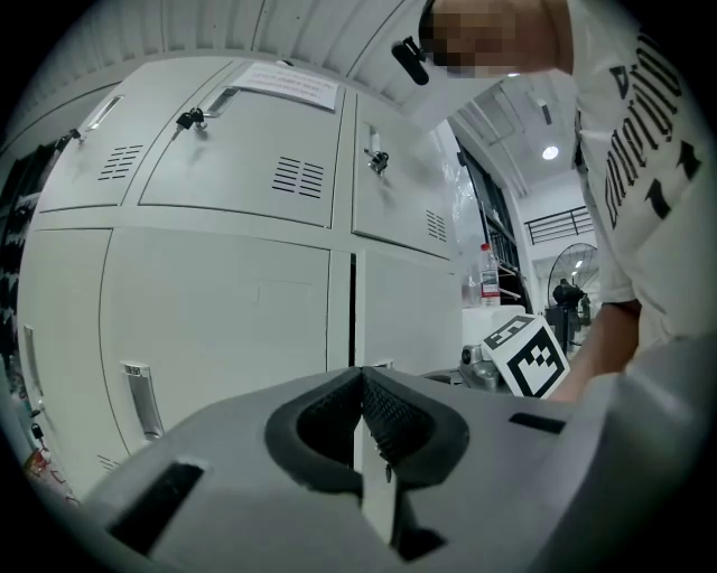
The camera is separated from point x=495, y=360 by 4.6 inches.
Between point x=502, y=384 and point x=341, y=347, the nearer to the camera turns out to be point x=502, y=384.
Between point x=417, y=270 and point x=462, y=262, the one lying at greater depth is point x=462, y=262.
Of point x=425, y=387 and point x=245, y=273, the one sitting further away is point x=245, y=273.
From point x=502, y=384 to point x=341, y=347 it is 7.1 inches.
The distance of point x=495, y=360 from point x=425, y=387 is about 3.9 inches.
